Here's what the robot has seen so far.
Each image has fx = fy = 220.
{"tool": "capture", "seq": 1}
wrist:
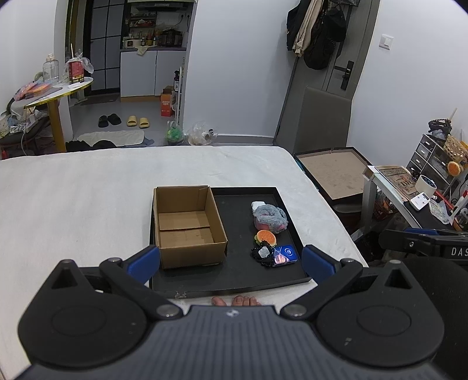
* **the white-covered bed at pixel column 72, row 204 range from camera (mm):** 562
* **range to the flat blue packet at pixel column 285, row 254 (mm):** 536
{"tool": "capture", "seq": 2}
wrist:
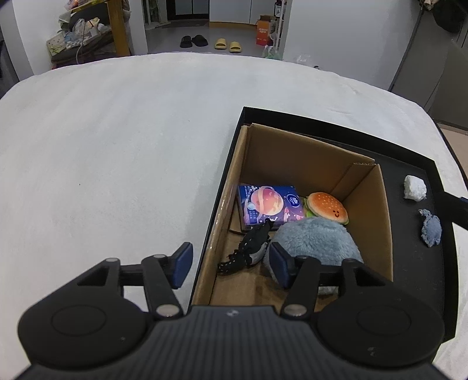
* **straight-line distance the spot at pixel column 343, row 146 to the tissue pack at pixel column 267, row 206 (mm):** 210
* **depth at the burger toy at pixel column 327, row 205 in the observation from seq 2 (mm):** 218
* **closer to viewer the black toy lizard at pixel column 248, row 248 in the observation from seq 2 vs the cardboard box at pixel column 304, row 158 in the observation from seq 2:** black toy lizard
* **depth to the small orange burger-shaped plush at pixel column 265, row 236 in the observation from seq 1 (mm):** 562
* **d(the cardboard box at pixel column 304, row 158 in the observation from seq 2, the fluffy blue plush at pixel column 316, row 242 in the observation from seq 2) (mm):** 95
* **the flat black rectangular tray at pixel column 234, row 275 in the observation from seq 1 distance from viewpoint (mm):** 493
